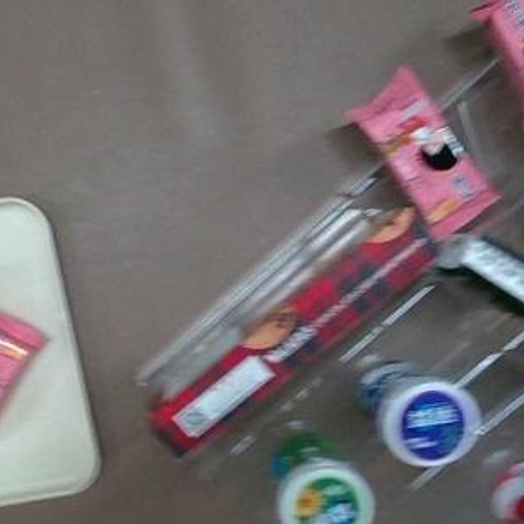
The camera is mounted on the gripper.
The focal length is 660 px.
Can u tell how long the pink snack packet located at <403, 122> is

11.6 centimetres

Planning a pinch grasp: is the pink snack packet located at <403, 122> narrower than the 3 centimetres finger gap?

no

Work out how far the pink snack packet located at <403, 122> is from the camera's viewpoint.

48.1 centimetres

